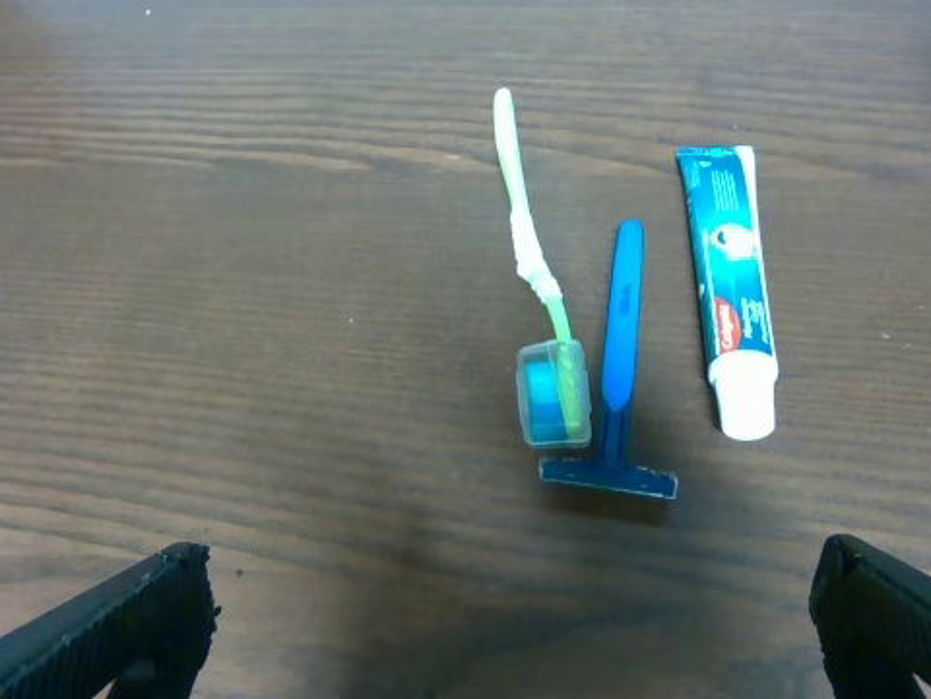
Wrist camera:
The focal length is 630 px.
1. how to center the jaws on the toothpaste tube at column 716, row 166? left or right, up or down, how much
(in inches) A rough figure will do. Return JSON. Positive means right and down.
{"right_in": 4, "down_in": -1}
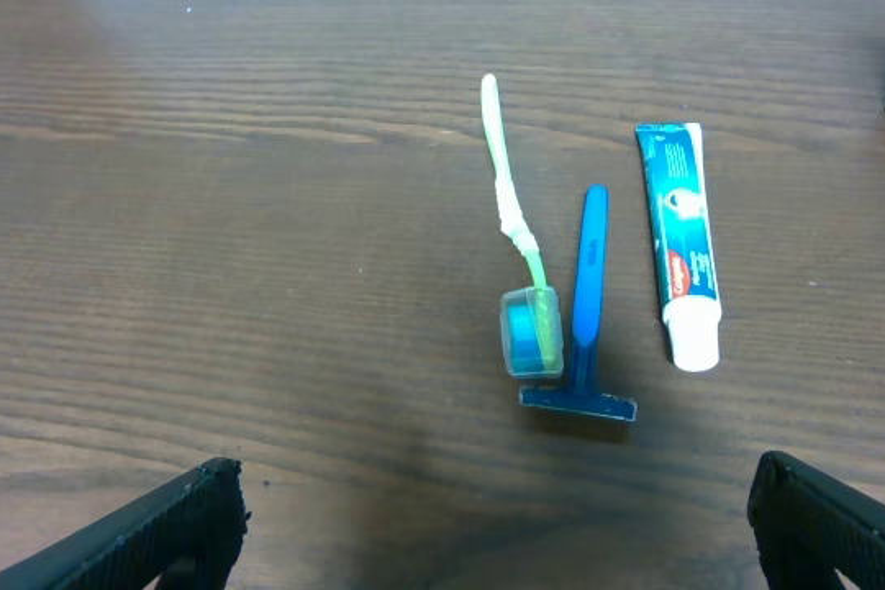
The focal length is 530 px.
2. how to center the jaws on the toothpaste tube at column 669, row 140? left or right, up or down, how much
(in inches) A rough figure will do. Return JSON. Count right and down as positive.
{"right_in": 4, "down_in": -1}
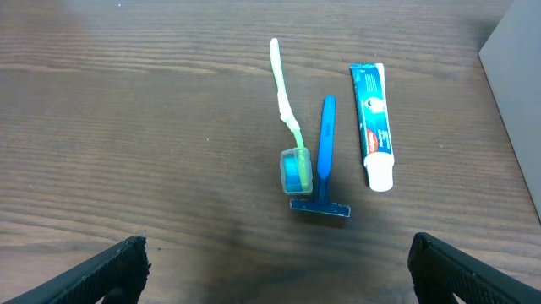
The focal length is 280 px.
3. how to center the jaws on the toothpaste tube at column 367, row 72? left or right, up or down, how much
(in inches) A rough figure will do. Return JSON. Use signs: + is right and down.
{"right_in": 4, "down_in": -1}
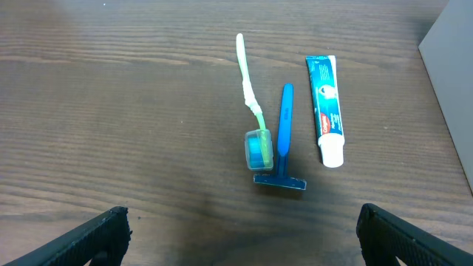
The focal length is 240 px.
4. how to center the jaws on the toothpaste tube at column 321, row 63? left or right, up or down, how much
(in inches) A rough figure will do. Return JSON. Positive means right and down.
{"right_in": 4, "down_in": -1}
